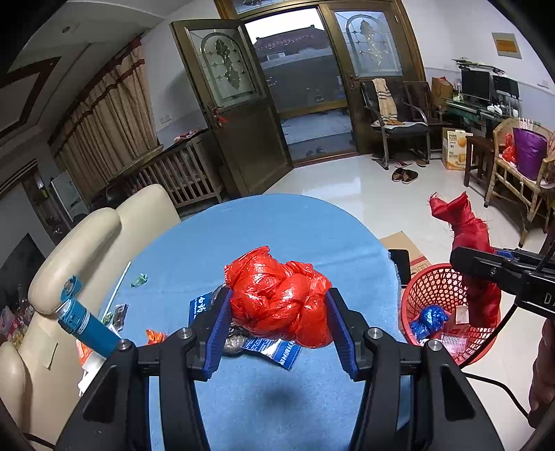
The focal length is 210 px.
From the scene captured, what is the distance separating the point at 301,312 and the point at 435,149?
277.0cm

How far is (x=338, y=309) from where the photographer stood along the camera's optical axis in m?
0.097

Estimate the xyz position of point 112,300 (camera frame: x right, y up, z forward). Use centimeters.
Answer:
(-57.1, -21.7, 55.0)

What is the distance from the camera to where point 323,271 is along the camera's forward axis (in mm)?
425

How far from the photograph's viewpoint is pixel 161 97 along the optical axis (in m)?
2.031

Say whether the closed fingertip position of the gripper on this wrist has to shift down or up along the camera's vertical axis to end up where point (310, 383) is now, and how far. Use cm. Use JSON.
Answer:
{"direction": "down", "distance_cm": 17.8}

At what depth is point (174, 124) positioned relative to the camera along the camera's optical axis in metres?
2.301

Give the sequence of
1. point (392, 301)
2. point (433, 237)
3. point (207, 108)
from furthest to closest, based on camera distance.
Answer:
point (207, 108) > point (433, 237) > point (392, 301)

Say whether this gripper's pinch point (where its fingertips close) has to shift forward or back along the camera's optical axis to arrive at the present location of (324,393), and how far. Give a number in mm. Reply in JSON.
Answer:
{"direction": "forward", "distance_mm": 108}

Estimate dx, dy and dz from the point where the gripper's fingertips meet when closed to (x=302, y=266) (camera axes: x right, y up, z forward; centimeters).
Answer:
(1.6, 1.6, 0.6)

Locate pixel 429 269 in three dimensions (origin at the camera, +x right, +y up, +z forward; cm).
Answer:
(33.8, -6.9, 38.5)

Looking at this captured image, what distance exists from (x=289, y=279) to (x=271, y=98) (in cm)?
259.3

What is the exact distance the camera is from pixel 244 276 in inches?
4.70

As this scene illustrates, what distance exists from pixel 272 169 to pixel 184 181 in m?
1.020

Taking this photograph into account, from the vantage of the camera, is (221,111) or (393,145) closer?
(221,111)

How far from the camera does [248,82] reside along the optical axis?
1819mm

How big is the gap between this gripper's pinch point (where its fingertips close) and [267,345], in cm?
21.8

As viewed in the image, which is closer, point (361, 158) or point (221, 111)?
point (221, 111)

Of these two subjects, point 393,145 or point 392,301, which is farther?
point 393,145

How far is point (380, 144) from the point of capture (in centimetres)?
230.6

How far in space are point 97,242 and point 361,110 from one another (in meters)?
2.735

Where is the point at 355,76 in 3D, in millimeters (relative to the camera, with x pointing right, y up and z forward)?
(904, 1886, 1849)

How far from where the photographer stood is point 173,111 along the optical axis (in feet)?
7.162

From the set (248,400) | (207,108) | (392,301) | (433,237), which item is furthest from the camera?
(207,108)

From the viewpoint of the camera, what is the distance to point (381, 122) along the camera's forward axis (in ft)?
5.552

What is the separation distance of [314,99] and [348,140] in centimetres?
73.7

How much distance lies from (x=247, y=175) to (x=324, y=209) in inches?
66.42
